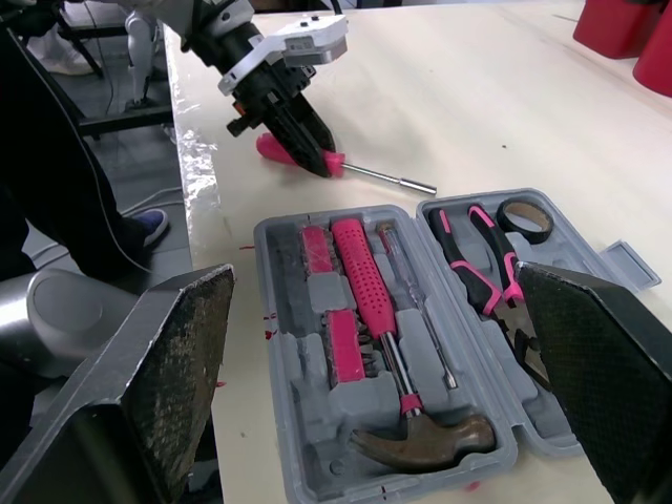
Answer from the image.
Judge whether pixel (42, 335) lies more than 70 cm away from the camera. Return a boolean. False
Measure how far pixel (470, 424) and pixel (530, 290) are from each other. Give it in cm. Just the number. 14.5
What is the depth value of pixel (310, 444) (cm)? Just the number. 21.0
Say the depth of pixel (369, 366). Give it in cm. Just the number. 23.9
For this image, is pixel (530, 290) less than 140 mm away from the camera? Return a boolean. True
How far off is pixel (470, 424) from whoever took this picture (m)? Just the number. 0.215
